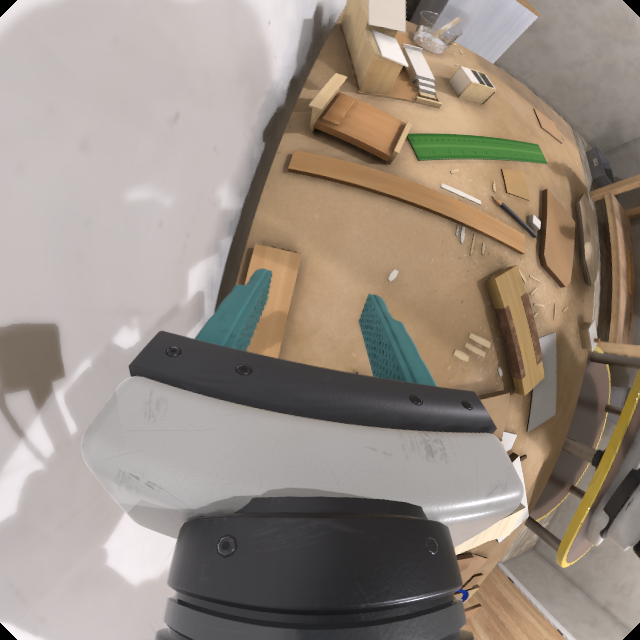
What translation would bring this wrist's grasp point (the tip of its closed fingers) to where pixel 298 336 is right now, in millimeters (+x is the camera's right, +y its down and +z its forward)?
(-18, 32, 66)

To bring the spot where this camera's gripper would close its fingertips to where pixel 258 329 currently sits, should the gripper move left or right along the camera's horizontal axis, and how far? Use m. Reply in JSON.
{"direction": "left", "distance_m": 0.054}

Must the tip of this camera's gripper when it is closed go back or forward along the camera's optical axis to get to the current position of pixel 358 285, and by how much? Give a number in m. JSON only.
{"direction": "forward", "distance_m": 0.072}

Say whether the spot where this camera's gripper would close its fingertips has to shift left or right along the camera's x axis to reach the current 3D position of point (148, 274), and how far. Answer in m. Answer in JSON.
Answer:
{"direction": "left", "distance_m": 0.105}

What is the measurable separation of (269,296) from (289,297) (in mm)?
18

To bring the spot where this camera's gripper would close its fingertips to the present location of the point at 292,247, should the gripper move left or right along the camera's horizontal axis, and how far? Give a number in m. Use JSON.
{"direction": "left", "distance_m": 0.024}

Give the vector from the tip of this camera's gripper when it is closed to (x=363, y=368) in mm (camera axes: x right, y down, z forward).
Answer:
(45, 64, 74)

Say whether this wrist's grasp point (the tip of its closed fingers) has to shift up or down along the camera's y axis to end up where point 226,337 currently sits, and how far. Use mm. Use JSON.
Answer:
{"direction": "down", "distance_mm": 22}

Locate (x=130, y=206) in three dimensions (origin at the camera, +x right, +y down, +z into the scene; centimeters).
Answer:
(-10.0, -6.0, 10.6)

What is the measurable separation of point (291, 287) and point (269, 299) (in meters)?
0.023

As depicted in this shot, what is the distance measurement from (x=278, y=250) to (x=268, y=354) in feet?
0.316

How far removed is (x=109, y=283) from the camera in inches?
4.19

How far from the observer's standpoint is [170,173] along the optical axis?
129mm

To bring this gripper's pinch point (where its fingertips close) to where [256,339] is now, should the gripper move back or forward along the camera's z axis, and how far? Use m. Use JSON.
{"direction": "forward", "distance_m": 0.052}

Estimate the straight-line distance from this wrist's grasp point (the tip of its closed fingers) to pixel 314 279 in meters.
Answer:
0.070

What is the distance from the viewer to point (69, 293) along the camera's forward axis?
80 millimetres

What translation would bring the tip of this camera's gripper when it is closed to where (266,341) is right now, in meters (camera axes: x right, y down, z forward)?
(-0.047, 0.036, 0.053)

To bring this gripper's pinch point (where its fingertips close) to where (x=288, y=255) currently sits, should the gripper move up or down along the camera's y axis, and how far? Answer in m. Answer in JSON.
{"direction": "up", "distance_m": 0.044}

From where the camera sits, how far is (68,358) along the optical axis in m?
0.084

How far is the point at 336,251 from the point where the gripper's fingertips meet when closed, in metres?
0.087
